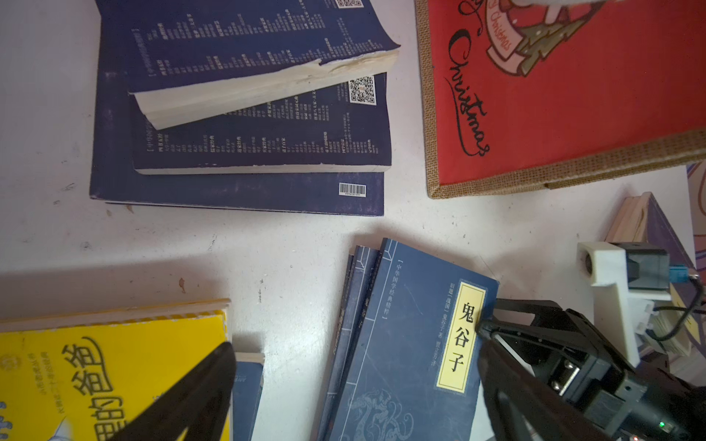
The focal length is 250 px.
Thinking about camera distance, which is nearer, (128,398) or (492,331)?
(128,398)

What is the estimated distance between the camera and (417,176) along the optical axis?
0.841 ft

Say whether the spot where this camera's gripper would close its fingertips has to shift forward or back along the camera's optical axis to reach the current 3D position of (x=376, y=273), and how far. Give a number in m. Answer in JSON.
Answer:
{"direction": "forward", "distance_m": 0.119}

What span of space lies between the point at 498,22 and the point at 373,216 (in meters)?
0.17

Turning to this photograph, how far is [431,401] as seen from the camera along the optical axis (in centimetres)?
23.0

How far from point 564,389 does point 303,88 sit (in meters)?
0.31

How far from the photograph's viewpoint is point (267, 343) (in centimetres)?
20.4

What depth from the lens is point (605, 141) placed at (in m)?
0.15

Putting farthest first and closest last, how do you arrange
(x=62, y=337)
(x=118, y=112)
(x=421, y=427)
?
1. (x=421, y=427)
2. (x=118, y=112)
3. (x=62, y=337)

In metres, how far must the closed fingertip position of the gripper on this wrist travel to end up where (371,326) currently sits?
0.12

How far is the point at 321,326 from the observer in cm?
22.1

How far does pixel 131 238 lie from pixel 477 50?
0.996 ft

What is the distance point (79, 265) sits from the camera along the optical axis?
0.17 m

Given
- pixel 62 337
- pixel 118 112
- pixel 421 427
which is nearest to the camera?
pixel 62 337

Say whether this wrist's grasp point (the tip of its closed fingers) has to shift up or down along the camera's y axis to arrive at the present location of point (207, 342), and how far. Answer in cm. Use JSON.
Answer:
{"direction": "down", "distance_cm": 2.2}

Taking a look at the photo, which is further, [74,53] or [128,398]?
[74,53]

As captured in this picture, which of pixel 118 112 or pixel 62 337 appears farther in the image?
pixel 118 112

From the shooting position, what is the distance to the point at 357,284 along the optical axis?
0.22 m

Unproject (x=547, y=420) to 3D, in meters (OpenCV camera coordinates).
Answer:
(0.048, 0.047, 0.061)

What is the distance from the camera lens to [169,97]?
0.464ft

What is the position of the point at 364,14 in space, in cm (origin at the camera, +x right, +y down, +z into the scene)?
(0.9, -15.8, 20.6)

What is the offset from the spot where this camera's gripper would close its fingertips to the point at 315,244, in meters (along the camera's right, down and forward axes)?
(-0.034, -0.027, 0.124)

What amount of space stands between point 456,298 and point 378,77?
0.21m

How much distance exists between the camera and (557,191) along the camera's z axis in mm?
326

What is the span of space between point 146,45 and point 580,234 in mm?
488

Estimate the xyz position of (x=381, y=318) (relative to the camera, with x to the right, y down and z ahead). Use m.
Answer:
(0.024, 0.083, 0.215)

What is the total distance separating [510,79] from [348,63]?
0.405ft
